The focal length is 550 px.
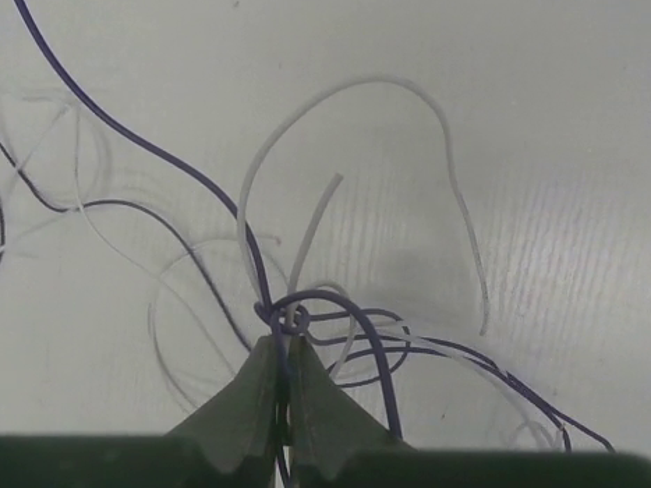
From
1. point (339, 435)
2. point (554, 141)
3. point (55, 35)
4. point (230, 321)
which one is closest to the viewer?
point (339, 435)

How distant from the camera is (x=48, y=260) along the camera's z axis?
0.956 feet

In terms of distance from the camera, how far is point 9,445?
1.27 inches

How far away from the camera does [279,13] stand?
269mm

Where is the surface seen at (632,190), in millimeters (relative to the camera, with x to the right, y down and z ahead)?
(129, -22, 239)

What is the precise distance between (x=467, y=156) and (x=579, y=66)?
0.06 m

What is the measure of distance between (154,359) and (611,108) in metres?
0.24

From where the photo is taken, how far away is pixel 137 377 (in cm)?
28.1

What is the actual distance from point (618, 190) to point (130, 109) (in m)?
0.23

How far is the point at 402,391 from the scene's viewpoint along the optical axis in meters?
0.26

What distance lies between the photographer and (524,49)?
9.79 inches

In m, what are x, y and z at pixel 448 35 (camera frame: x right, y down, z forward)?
(0.055, -0.093, 0.255)

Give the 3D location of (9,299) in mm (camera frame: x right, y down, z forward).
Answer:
(-178, 30, 296)

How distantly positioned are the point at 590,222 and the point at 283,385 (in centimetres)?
18.7

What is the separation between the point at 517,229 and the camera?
9.73 inches

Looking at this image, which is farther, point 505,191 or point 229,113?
point 229,113

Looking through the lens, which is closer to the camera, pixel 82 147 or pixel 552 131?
pixel 552 131

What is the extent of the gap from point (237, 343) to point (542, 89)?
7.13 inches

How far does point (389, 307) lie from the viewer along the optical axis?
25.6 centimetres

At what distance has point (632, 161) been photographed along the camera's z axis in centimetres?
24.0

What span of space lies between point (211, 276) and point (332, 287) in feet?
0.20

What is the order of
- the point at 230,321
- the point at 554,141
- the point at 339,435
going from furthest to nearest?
1. the point at 230,321
2. the point at 554,141
3. the point at 339,435

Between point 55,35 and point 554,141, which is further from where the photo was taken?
point 55,35
